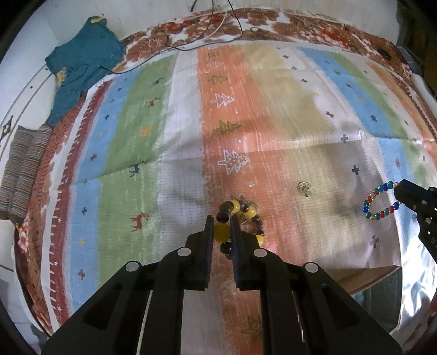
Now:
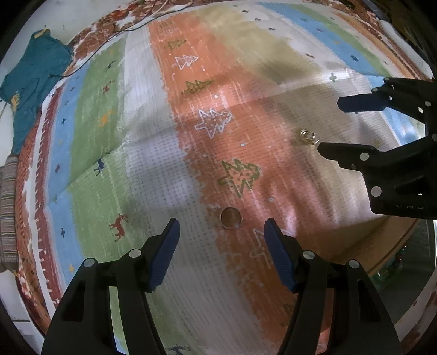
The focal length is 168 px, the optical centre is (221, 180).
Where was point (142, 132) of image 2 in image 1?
[175, 154]
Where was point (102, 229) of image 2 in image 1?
[123, 219]
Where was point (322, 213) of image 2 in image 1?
[299, 253]
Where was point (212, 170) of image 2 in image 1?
[222, 200]
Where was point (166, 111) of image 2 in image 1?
[198, 143]
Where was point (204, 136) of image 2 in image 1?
[223, 172]
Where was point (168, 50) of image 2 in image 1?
[211, 84]
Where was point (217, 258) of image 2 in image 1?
hidden
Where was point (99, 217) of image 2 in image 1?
[123, 209]
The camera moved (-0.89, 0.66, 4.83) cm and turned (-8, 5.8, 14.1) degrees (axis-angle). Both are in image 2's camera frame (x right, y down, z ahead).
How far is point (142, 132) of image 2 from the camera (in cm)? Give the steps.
Match in image 1: (175, 154)
Lens distortion: too large to triangulate
Estimated depth ≈ 17.2 cm
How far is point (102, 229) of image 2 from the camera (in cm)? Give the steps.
Match in image 1: (123, 219)
Lens distortion: too large to triangulate
Estimated depth ≈ 15.2 cm
